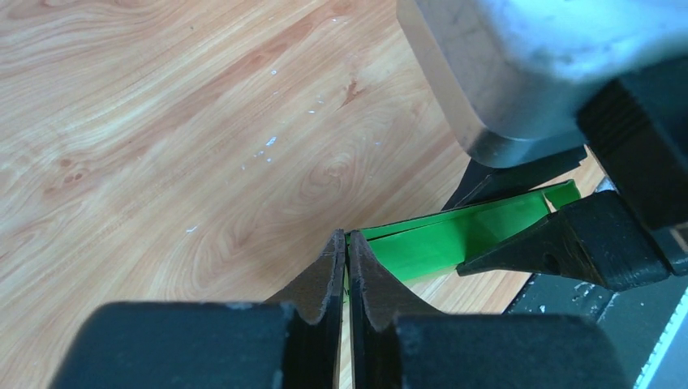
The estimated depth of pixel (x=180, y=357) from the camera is 1.2 in.
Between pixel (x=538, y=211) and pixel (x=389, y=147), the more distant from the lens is pixel (x=389, y=147).
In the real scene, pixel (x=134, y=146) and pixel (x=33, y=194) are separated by 2.4 in, point to point.
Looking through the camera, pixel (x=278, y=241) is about 9.3 in away.
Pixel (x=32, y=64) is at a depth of 8.6 in.
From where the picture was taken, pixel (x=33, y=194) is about 8.1 in away.
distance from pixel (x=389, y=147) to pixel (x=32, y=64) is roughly 9.5 in
